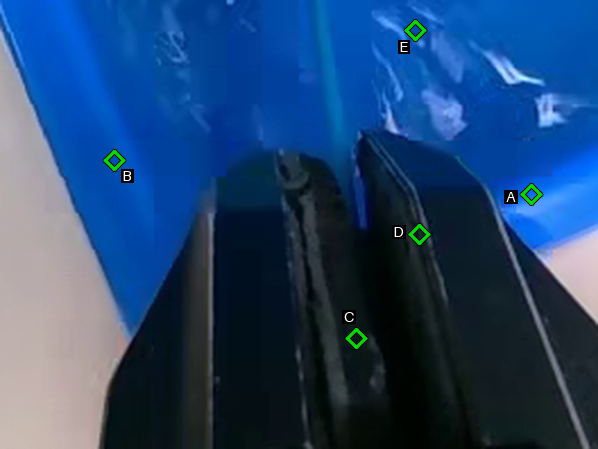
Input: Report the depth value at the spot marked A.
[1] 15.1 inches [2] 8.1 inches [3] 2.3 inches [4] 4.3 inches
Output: [4]
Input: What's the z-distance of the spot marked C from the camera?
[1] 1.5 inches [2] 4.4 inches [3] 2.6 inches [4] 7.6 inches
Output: [3]
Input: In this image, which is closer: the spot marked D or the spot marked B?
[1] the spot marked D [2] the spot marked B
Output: [1]
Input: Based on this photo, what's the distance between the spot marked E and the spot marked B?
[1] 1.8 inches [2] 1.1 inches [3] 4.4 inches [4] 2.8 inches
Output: [4]
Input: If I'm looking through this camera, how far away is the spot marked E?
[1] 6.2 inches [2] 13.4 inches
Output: [1]
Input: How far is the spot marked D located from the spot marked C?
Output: 0.4 inches
